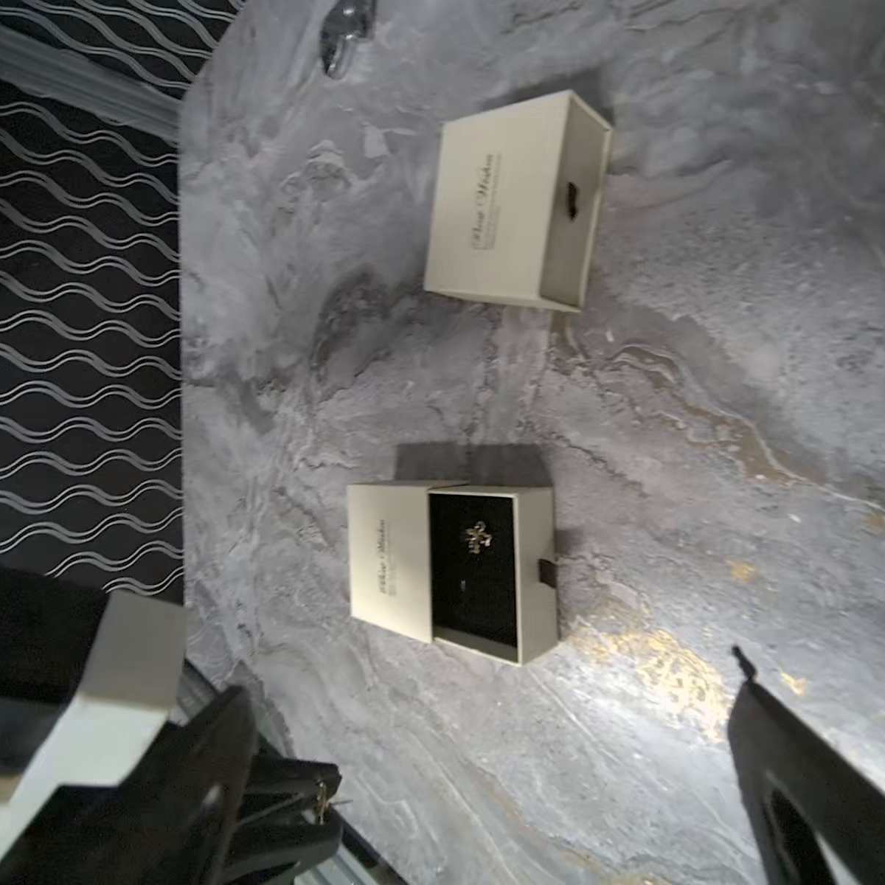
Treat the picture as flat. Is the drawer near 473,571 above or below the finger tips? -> The drawer near 473,571 appears above the finger tips in the picture.
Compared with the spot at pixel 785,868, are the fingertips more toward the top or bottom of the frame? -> The fingertips are closer to the top edge than the spot at pixel 785,868.
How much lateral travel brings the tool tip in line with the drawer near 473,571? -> Something like 1.5 cm to the left.
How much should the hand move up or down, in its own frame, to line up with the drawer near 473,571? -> You'd move 9.0 cm down.
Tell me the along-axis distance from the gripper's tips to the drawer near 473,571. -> Approximately 14.1 cm.
